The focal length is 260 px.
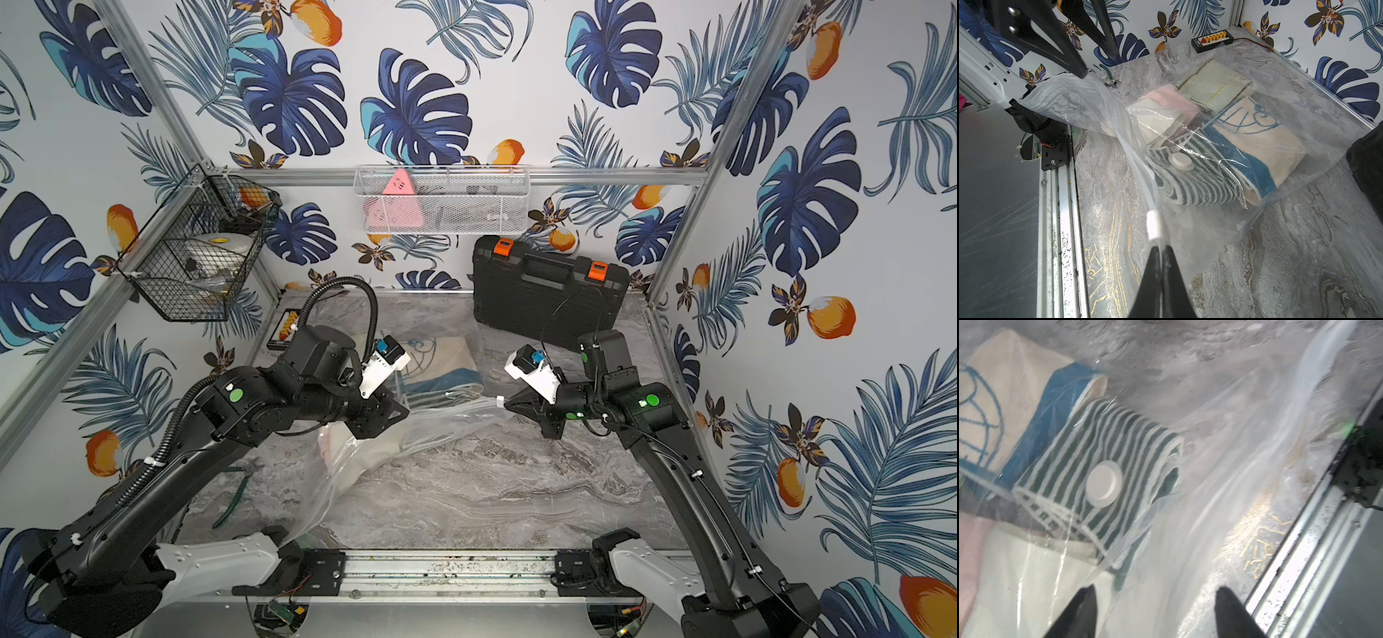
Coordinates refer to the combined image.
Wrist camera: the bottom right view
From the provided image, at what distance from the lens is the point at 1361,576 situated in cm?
41.1

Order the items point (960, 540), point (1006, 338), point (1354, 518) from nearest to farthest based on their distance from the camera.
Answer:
1. point (960, 540)
2. point (1006, 338)
3. point (1354, 518)

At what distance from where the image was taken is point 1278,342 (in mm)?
462

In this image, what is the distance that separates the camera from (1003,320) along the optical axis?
38.6cm

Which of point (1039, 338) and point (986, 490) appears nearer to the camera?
point (986, 490)

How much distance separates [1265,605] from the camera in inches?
15.07

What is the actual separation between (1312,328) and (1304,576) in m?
0.415

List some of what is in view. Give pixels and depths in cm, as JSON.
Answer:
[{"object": "blue drawing", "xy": [982, 400], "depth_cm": 35.6}]

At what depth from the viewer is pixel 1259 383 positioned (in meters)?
0.441

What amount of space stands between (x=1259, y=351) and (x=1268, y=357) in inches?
0.73

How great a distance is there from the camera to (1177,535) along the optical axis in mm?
377

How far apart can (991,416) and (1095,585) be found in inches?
10.62

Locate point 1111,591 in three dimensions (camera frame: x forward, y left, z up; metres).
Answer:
(0.350, 0.080, -0.140)

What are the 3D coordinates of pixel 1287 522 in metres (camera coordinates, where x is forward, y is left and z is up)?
(0.409, -0.178, -0.060)

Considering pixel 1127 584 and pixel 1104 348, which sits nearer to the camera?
pixel 1127 584

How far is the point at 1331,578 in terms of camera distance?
1.322 ft

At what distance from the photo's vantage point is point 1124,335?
0.415m

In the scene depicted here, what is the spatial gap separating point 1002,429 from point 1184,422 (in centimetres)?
27.0
